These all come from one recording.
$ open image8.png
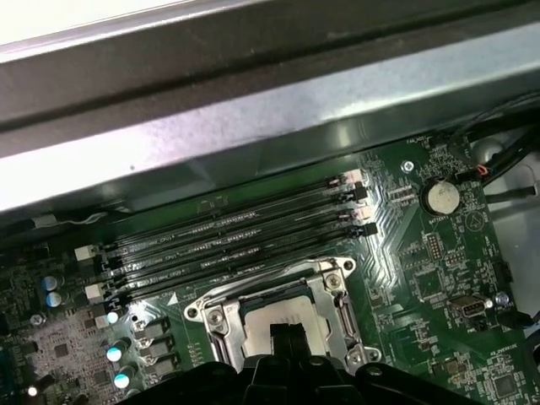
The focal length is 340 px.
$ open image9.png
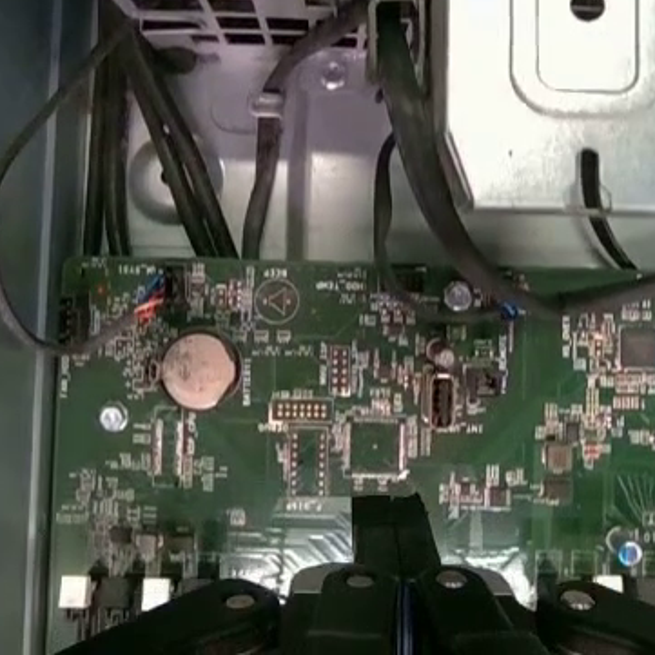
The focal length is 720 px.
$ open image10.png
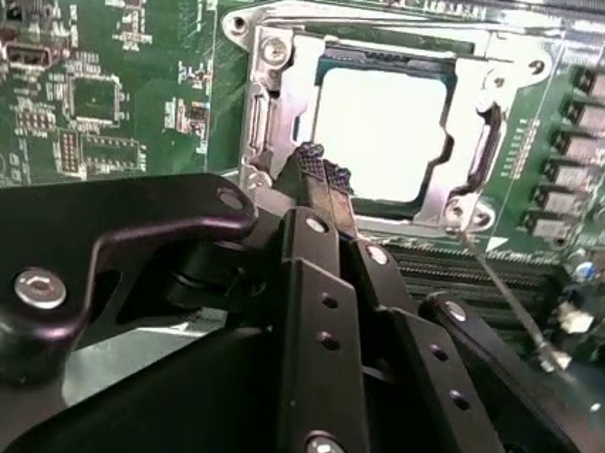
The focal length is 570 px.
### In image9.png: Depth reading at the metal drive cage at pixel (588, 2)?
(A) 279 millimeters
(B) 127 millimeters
B

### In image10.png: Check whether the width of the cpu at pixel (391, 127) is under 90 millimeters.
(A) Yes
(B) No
A

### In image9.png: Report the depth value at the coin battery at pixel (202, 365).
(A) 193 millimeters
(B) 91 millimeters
A

